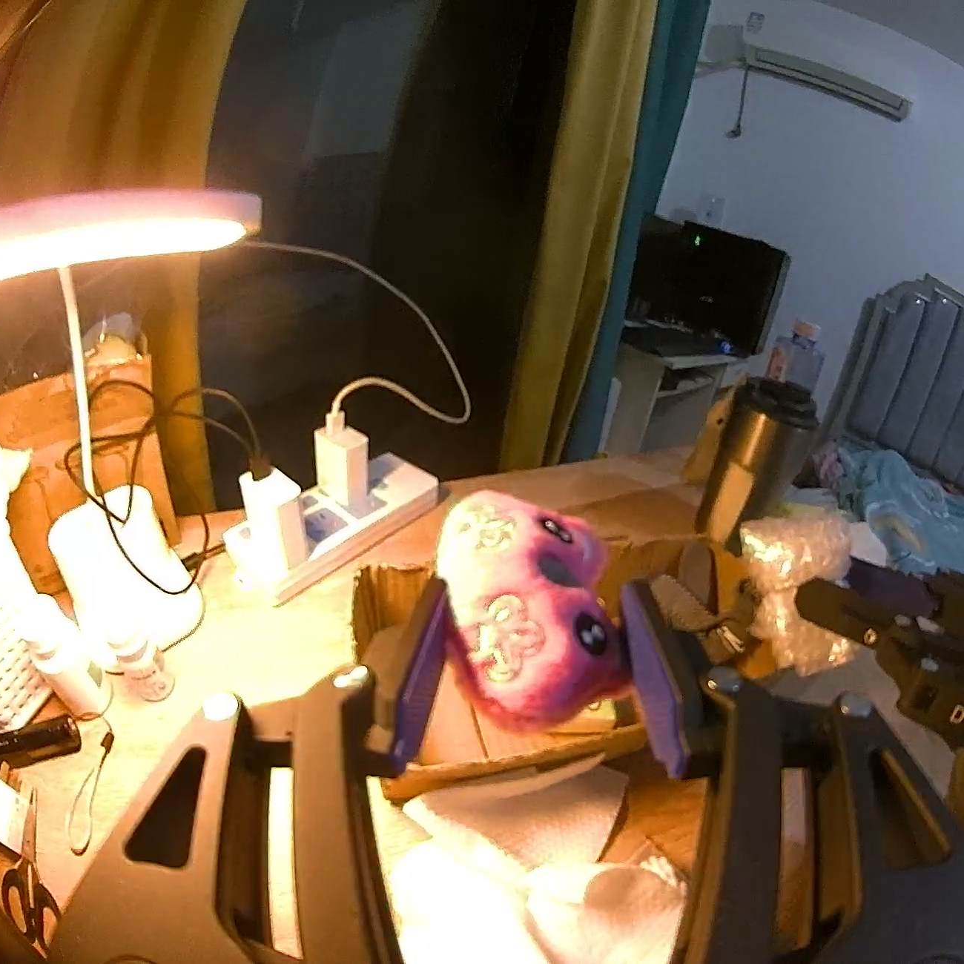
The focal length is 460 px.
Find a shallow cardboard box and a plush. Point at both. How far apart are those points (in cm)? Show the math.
Shallow cardboard box: pixel (464, 744), depth ≈ 22.2 cm
Plush: pixel (535, 647), depth ≈ 9.7 cm
Offset across the image ≈ 11.8 cm
Depth offset = 22.2 - 9.7 = 12.5 cm
Distance = sqrt(offset across the image^2 + depth offset^2) = sqrt(11.8^2 + 12.5^2) = 17.2 cm
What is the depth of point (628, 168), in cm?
79.4
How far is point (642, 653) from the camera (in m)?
0.096
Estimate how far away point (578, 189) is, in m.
0.733
